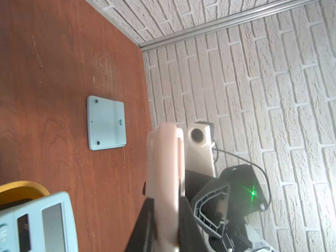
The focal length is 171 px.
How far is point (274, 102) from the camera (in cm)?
65.4
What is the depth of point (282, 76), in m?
0.65
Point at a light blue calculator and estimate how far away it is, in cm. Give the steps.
Location: (107, 122)
Endpoints: (104, 98), (108, 148)
Span in pixels = sqrt((108 - 104)**2 + (148 - 98)**2) = 50 px
True span ~ 11.7 cm
Depth = focal length * true span / span in pixels = 171 * 11.7 / 50 = 40.0 cm
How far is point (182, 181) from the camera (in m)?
0.09
